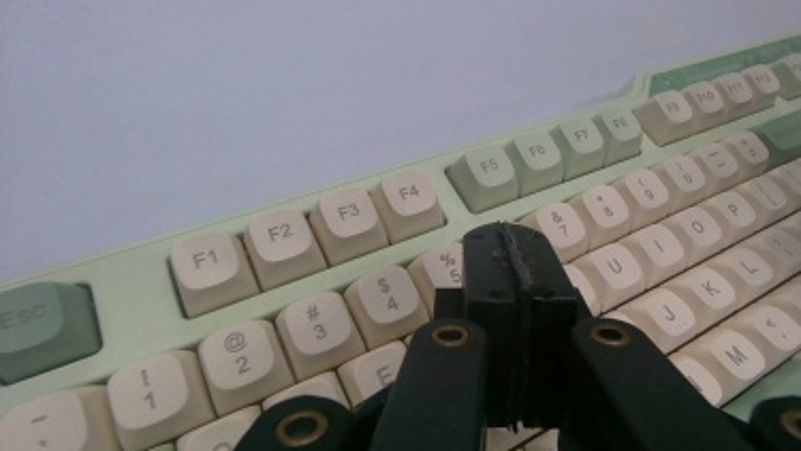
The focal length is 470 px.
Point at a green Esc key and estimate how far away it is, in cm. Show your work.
Pixel: (48, 319)
Opposite edges: (34, 285), (52, 369)
Apparent size = √((52 − 34)² + (369 − 285)²) = 86 px
Physical size ≈ 1.9 cm
Depth = focal length × physical size ÷ apparent size = 470 × 1.9 ÷ 86 = 10.4 cm
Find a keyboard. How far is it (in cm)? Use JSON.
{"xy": [253, 310], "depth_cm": 11.8}
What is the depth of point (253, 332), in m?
0.11
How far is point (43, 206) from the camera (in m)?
0.16
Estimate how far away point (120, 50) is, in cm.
21.4
